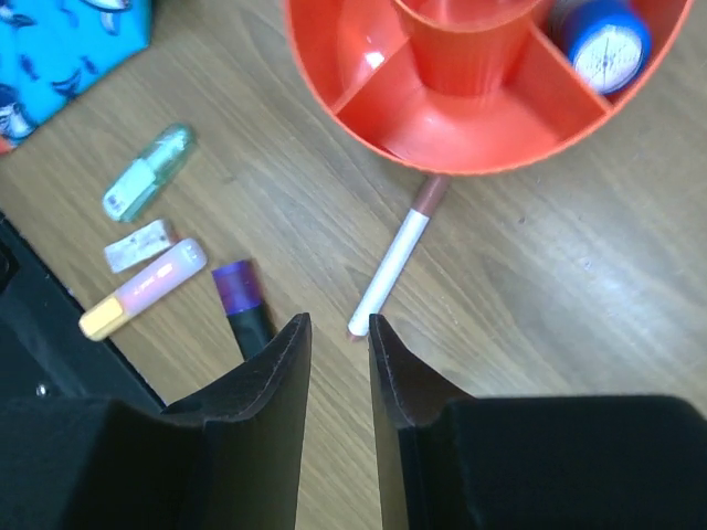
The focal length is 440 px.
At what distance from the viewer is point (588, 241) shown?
0.814 ft

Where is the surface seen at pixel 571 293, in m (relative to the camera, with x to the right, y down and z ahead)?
(0.127, 0.015, 0.254)

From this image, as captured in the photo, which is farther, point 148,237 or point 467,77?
point 148,237

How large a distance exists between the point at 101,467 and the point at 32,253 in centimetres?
39.4

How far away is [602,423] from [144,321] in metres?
0.348

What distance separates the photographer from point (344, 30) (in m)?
0.218

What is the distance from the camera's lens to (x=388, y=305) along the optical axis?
282 millimetres

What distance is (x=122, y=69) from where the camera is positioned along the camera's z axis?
0.993 feet

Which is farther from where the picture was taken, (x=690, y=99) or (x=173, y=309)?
(x=173, y=309)

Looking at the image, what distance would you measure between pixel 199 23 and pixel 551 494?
0.332 meters

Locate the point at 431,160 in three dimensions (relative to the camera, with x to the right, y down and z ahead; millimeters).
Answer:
(41, -58, 237)

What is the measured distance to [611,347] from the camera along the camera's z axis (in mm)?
253

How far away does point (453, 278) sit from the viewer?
269mm

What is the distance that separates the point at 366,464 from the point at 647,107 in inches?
10.98

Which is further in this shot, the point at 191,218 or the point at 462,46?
the point at 191,218

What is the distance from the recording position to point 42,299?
1.143 ft

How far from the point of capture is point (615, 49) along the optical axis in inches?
6.09

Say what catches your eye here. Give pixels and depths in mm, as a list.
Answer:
- white pen (394, 264): 271 mm
- red-orange bowl (436, 133): 239 mm
